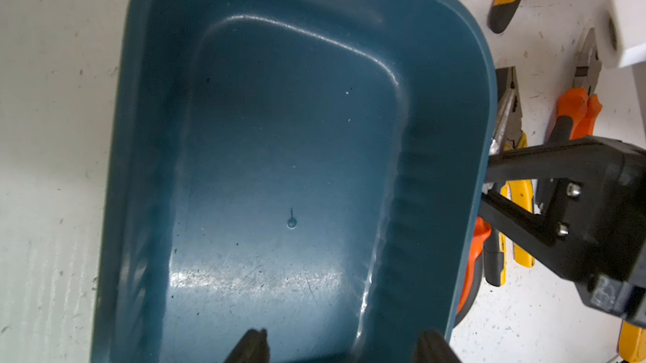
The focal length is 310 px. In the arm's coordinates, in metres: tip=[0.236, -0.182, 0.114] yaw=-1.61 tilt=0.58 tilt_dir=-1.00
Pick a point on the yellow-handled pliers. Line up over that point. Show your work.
Yellow-handled pliers: at (508, 6)
Spot straight below the gripper: (264, 239)
Offset right in the image ≈ 0.186 m
Offset up in the image ≈ 0.144 m
Image right, in the arm's axes = (cos(yaw), sin(yaw)) = (cos(-1.61), sin(-1.61)) = (-0.039, -0.999)
Image up, in the arm's axes = (-sin(yaw), cos(yaw)) = (0.999, -0.039)
Move = offset right × image right + offset up × image up = 0.186 × (-0.039, -0.999) + 0.144 × (0.999, -0.039) = (0.137, -0.191) m
Goal = tip + move = (0.236, -0.182) + (0.137, -0.191) = (0.373, -0.373) m
Distance to move = √(0.137² + (-0.191)²) = 0.235 m
Lined up to begin with (within 0.02 m)? 0.235 ≥ 0.02, so no
